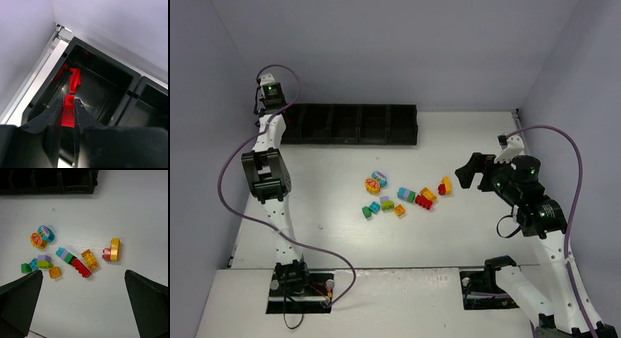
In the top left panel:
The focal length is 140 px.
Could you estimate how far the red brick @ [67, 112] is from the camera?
0.140 meters
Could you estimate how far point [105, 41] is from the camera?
0.277 meters
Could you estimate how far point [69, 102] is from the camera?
0.139 meters
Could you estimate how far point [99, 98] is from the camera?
0.275 meters
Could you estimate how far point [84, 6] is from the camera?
0.218 meters
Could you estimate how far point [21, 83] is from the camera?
0.291 meters
